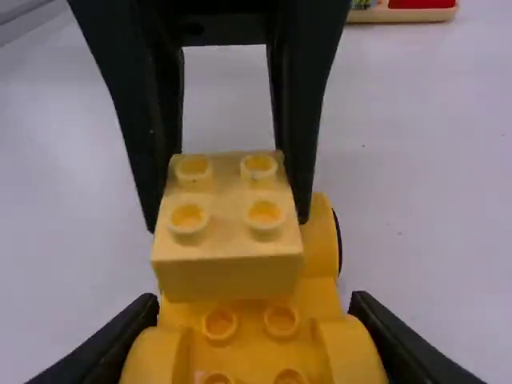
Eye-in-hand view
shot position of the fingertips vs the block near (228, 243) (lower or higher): lower
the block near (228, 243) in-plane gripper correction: 1 cm left / 3 cm up
